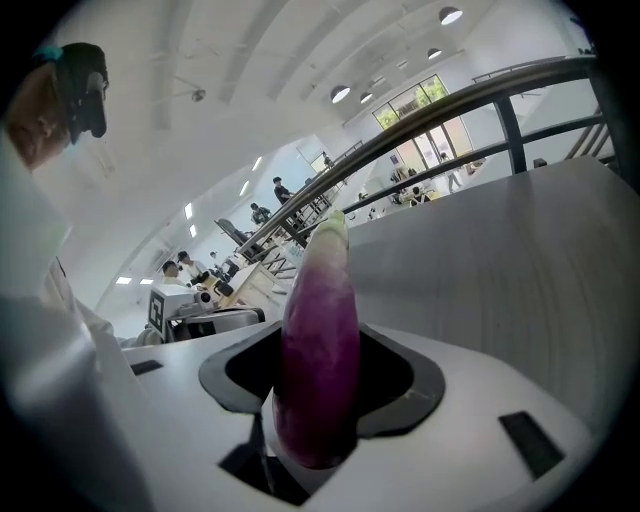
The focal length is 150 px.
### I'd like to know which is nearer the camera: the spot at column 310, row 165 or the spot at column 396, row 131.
The spot at column 396, row 131.

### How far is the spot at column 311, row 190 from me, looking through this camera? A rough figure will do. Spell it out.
Eighty-four centimetres.

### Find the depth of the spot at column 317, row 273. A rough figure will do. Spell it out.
Nine centimetres.

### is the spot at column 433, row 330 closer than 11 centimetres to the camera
No.

